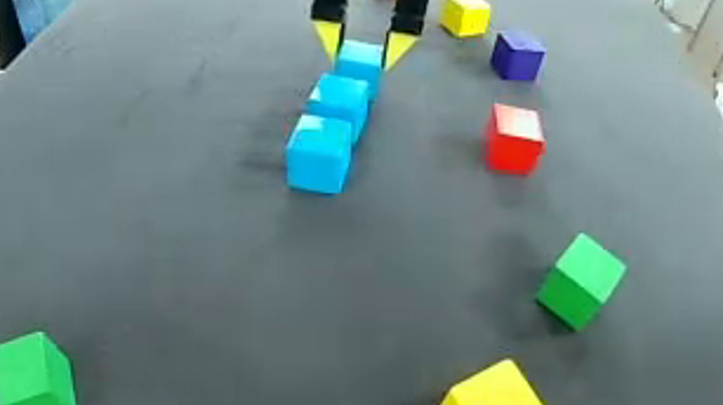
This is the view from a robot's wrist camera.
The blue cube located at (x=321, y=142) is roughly 0.035 m across.
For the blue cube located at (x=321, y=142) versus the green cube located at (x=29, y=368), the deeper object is the blue cube.
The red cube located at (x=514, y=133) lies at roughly 0.283 m from the camera.
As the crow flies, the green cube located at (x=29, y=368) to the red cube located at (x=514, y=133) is 0.282 m.
